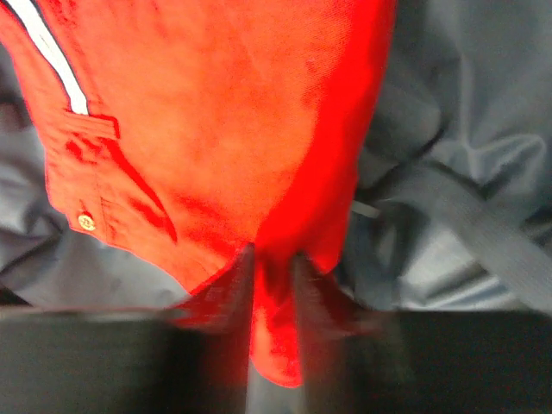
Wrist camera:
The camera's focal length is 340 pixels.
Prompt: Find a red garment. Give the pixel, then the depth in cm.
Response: [216, 130], 17.4cm

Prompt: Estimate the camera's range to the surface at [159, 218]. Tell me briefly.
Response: The surface at [159, 218] sits about 22.1cm away.

